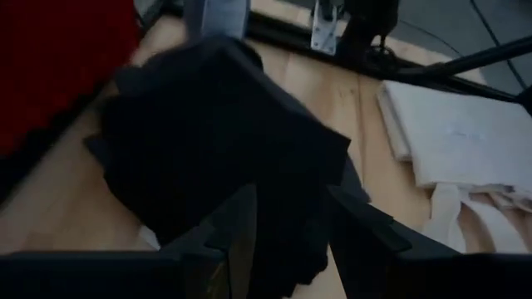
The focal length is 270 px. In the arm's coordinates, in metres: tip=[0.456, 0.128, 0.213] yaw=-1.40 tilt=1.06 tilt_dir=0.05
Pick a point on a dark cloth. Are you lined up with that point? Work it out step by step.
Dark cloth: pixel (208, 131)
Going straight down, the gripper lands: below the image
Offset right in the image: about -0.053 m
Offset up in the image: about 0.167 m
Image right, in the arm's axes = (cos(yaw), sin(yaw)) = (cos(-1.40), sin(-1.40)) = (0.170, -0.985)
Image up, in the arm's axes = (-sin(yaw), cos(yaw)) = (0.985, 0.170)
Move = offset right * image right + offset up * image up = -0.053 * (0.170, -0.985) + 0.167 * (0.985, 0.170) = (0.155, 0.081) m
Goal = tip + move = (0.456, 0.128) + (0.155, 0.081) = (0.611, 0.209) m
Length of the move = sqrt(0.155^2 + 0.081^2) = 0.175 m
Lined up (within 0.02 m)? 0.175 >= 0.02, so no
